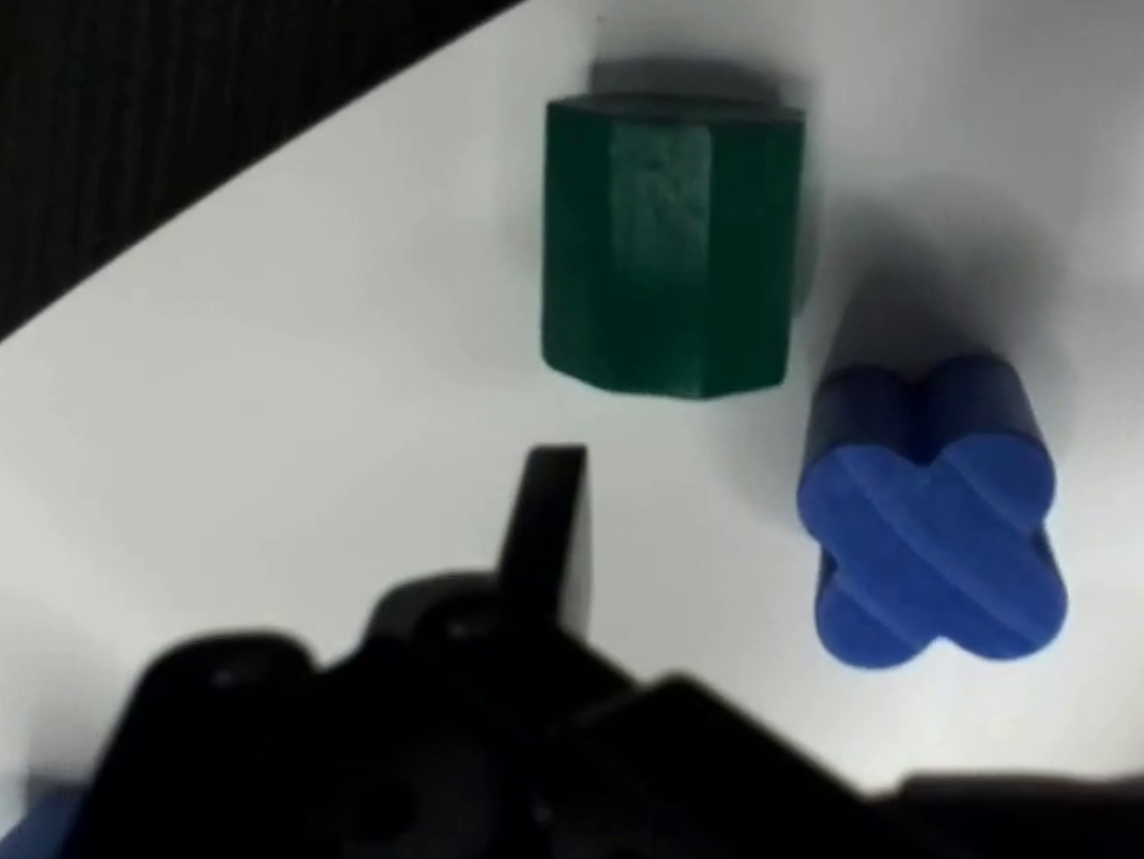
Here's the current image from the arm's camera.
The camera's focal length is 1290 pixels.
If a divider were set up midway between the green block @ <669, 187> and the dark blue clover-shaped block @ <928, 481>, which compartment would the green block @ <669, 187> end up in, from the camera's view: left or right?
Left
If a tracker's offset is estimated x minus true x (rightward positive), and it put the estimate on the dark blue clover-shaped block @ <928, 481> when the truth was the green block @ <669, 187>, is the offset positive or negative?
Positive
